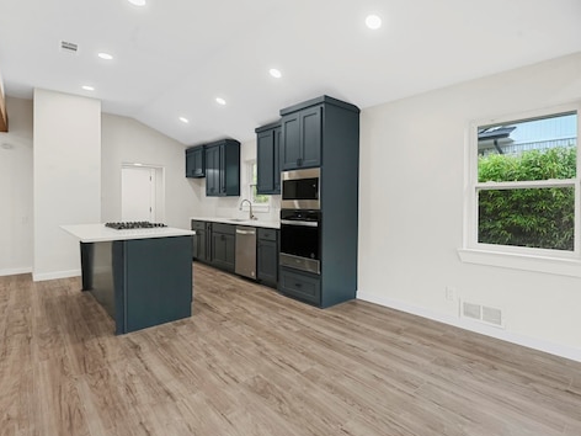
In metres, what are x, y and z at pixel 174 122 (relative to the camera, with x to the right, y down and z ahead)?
(-2.24, -1.89, 6.58)

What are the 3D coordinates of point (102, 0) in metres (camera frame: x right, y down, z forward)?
(-1.65, -1.94, 3.00)

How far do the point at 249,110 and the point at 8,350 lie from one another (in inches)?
151

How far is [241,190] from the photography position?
22.0ft

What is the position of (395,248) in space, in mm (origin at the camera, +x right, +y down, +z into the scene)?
(1238, 347, 3677)

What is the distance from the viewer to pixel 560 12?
2.04 m

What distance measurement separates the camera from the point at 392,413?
6.30ft

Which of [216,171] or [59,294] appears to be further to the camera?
[216,171]

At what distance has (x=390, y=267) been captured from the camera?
12.3ft

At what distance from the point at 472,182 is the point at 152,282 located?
3.33 meters

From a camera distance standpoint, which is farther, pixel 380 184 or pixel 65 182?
pixel 65 182

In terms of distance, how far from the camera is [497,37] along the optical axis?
7.84 ft

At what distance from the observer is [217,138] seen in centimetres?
679

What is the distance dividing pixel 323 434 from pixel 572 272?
7.42 feet

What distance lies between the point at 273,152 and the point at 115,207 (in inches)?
147

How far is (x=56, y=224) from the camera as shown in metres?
5.57

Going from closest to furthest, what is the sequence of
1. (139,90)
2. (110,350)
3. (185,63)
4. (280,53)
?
(110,350) → (280,53) → (185,63) → (139,90)

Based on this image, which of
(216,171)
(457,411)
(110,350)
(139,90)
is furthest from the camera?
(216,171)

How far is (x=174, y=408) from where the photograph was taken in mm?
2091

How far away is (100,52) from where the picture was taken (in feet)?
13.3

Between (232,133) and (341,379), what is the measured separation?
5057 mm

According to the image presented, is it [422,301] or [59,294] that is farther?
[59,294]

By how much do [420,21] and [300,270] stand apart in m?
2.92
